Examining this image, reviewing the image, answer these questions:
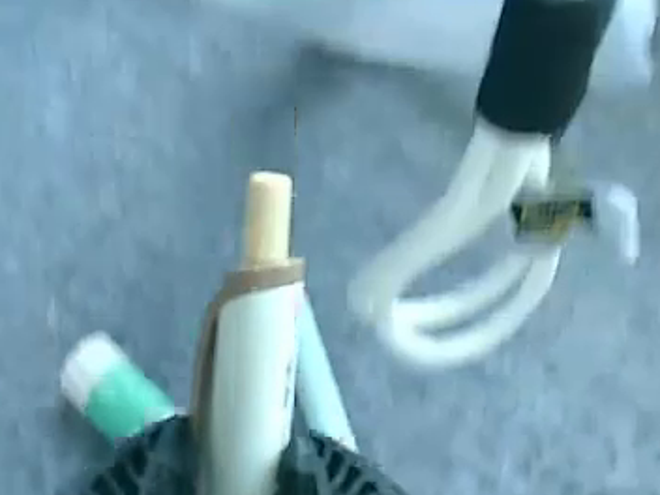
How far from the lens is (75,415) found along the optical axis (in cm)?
26.1

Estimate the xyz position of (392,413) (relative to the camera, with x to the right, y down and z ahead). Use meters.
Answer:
(0.020, 0.054, 0.274)

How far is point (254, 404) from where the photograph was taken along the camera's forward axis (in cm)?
11.4

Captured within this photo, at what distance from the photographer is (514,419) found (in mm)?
277

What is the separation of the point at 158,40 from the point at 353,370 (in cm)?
16.0

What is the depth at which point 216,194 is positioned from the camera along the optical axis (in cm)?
31.0

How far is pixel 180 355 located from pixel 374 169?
0.105m

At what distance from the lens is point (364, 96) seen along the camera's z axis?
34.1 centimetres

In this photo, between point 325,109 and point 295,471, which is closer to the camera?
point 295,471

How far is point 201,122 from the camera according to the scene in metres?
0.326

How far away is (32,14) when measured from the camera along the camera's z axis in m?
0.345

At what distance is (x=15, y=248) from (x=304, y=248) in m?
0.101

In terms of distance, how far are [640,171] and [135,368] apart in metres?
0.207

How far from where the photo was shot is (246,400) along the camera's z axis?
11.4 centimetres

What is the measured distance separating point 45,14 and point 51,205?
9.3cm

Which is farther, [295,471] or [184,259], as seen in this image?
[184,259]

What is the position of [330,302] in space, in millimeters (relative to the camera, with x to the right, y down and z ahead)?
(0, 19, 292)

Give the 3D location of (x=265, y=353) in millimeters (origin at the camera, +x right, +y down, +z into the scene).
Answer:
(-9, 14, 113)

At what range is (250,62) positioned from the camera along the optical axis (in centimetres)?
34.3

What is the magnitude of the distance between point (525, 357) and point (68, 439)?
0.502 feet
